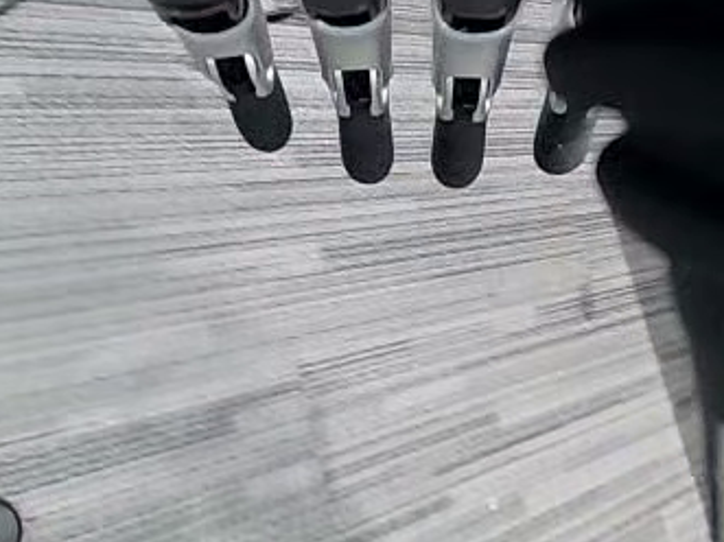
Prompt: Is the spot at pixel (x=589, y=9) or is the spot at pixel (x=471, y=331) the farther one from the camera?
Response: The spot at pixel (x=471, y=331)

Prompt: How far into the scene is the spot at pixel (x=141, y=342), counting from the camera? Use millimetres. Roughly is fine.
Response: 606 mm

Prompt: How far is the spot at pixel (x=534, y=230) away from the spot at pixel (x=451, y=392)? Use millimetres. Roughly is fine.
Response: 258 mm

